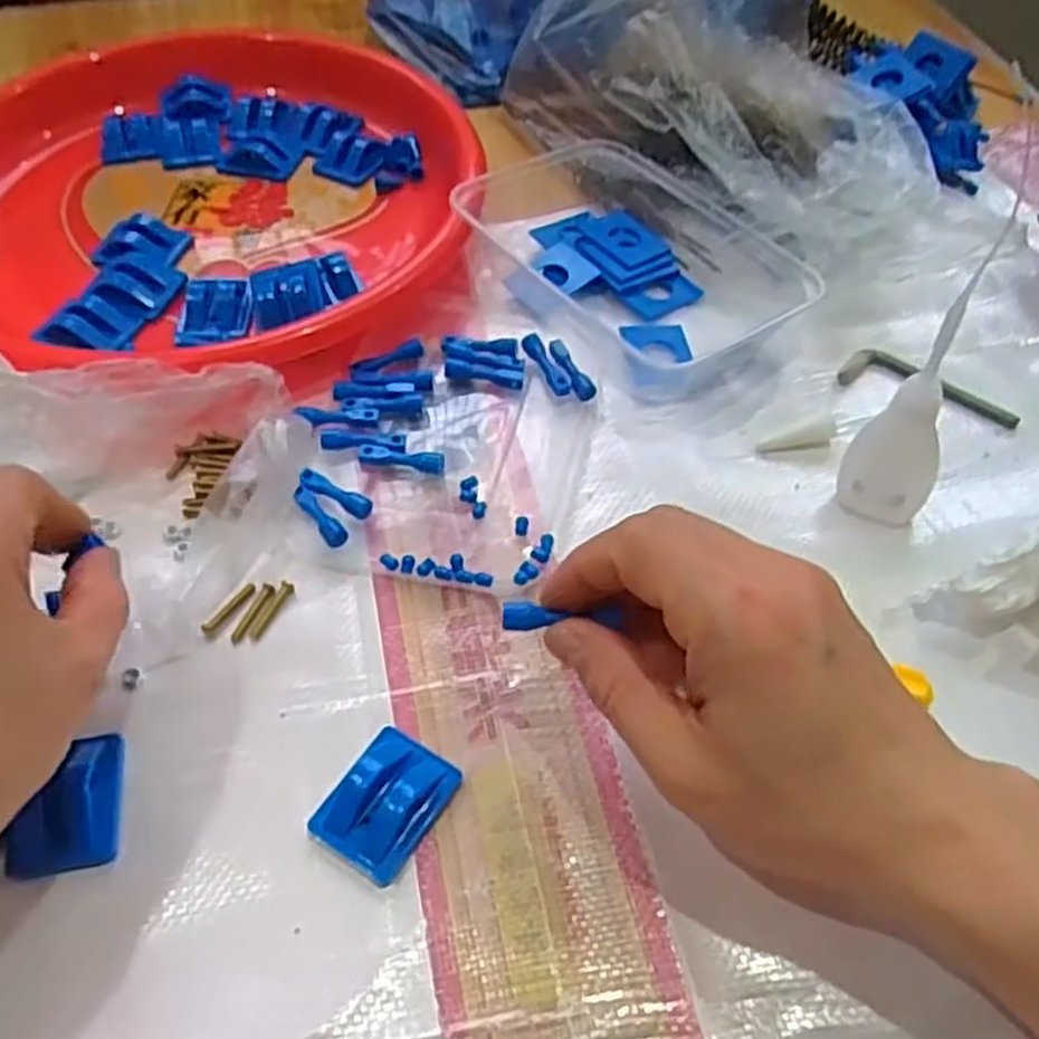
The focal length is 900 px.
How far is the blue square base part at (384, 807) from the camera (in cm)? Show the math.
Edge pixels: (429, 749), (343, 860)
Actual size ≈ 4.7 cm
Size in the image = √((429 − 343)² + (860 − 749)²) = 140 px
Depth = focal length × actual size ÷ size in the image = 900 × 4.7 ÷ 140 = 30.2 cm
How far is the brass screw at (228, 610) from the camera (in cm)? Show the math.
Edge pixels: (203, 635), (255, 585)
Actual size ≈ 2.8 cm
Size in the image = √((255 − 203)² + (635 − 585)²) = 72 px
Depth = focal length × actual size ÷ size in the image = 900 × 2.8 ÷ 72 = 35.0 cm
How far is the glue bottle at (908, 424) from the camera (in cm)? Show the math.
Edge pixels: (1034, 126), (842, 509)
Actual size ≈ 16.1 cm
Size in the image = √((1034 − 842)² + (509 − 126)²) = 428 px
Depth = focal length × actual size ÷ size in the image = 900 × 16.1 ÷ 428 = 33.9 cm
